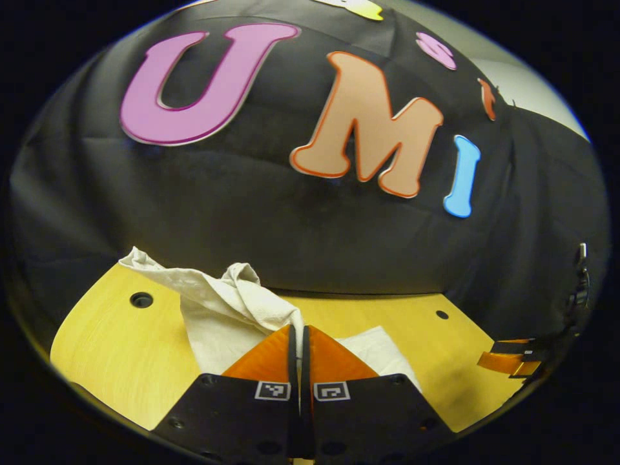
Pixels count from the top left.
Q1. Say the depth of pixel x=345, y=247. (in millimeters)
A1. 442 mm

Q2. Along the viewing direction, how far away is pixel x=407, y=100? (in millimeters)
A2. 294 mm

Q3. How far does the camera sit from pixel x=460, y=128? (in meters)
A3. 0.346 m

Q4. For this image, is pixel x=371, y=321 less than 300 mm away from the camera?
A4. no

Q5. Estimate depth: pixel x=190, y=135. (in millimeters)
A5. 262 mm

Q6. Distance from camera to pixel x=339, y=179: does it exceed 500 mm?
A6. no

